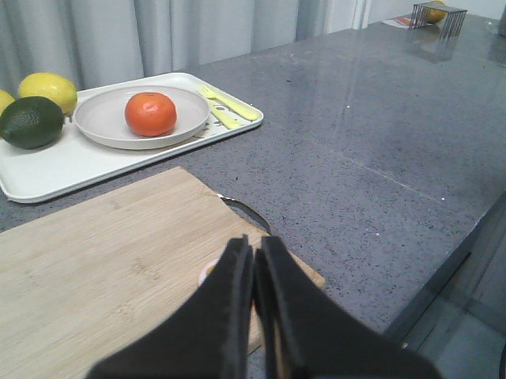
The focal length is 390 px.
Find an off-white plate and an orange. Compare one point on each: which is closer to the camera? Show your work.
Off-white plate: at (99, 118), depth ~ 61.7 cm
Orange: at (150, 110), depth ~ 53.4 cm
Depths: 53.4 < 61.7
Closer to the camera: orange
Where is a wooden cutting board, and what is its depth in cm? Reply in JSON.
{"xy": [99, 270], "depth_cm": 34.3}
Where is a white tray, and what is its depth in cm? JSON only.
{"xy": [37, 175], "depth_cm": 47.8}
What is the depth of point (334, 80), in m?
0.826
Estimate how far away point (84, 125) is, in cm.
57.1
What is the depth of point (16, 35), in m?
0.643
